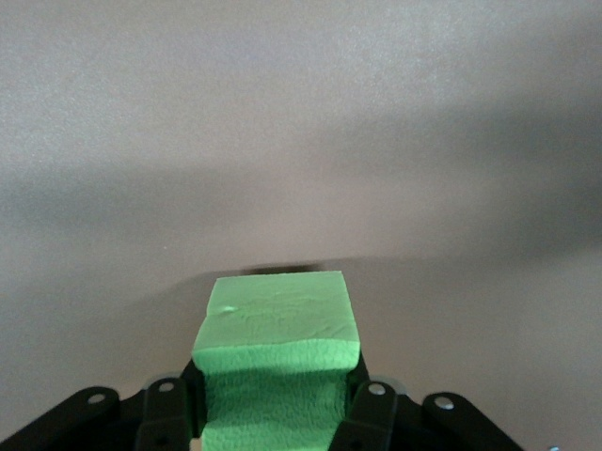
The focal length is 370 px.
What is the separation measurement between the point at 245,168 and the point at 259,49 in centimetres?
5.6

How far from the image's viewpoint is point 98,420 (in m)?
0.10

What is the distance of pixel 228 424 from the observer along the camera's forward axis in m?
0.14

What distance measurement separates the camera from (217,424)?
0.447 feet

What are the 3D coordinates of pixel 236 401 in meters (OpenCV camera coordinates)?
(-0.025, 0.064, 0.135)

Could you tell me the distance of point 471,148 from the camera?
7.46 inches

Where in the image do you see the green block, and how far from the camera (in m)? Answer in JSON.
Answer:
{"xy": [277, 361], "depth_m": 0.131}

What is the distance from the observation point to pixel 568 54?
18.1 centimetres

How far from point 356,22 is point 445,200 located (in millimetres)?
100

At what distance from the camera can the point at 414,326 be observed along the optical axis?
0.708 feet

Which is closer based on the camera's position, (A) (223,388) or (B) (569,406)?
(A) (223,388)

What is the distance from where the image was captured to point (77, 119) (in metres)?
0.17

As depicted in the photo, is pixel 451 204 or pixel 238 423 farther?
pixel 451 204

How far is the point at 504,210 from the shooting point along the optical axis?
7.90 inches

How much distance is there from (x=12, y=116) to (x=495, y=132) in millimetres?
234

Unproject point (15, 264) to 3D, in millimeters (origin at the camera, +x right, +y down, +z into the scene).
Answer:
(-147, 18, 184)

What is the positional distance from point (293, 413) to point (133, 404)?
0.187 feet

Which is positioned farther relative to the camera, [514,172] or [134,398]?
[514,172]
